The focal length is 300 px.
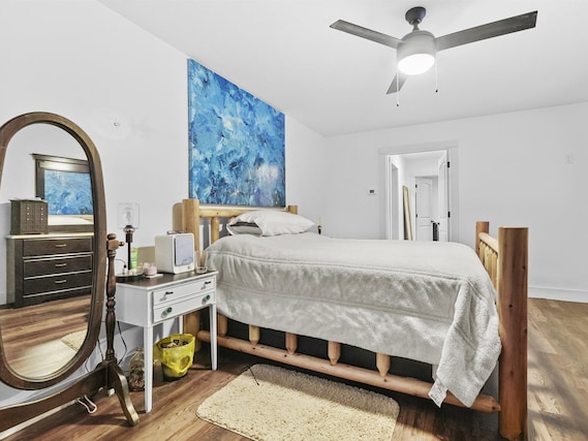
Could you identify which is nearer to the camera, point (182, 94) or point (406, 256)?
point (406, 256)

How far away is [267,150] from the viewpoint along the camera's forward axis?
11.2ft

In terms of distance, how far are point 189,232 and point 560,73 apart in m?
3.57

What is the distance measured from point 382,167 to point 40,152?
13.4 ft

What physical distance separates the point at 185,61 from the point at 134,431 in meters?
2.48

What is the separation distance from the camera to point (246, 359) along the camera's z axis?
221cm

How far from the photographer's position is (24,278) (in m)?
1.40

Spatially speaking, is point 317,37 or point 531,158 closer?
point 317,37

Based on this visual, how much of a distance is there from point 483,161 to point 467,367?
137 inches

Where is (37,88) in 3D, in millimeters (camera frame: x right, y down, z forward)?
(-1308, -677, 1608)

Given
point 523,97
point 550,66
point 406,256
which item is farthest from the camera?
point 523,97

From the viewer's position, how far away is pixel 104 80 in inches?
75.3

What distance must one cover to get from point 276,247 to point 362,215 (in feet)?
9.68

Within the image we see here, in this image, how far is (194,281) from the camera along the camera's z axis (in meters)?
1.89

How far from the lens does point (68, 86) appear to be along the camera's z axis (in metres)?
1.74

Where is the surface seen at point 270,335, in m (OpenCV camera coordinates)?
(-0.16, 0.77, 2.03)

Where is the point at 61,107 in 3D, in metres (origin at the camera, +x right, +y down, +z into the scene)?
(-1.27, -0.62, 1.71)

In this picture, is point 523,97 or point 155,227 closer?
point 155,227

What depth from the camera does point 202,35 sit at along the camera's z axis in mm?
2194

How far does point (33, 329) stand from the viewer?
1.42 metres

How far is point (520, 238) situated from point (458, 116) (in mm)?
3259

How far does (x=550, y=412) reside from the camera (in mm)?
1499

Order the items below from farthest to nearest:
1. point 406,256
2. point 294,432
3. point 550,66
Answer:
point 550,66, point 406,256, point 294,432
